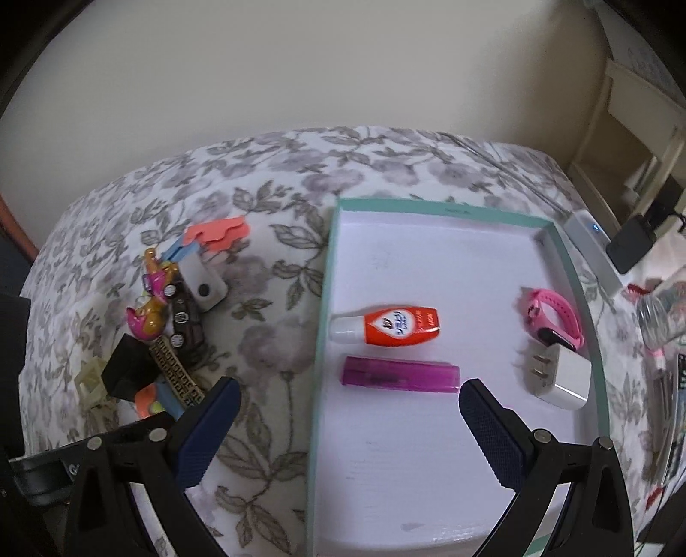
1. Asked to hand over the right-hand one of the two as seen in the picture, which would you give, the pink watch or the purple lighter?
the pink watch
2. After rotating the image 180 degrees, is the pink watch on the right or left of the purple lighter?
left
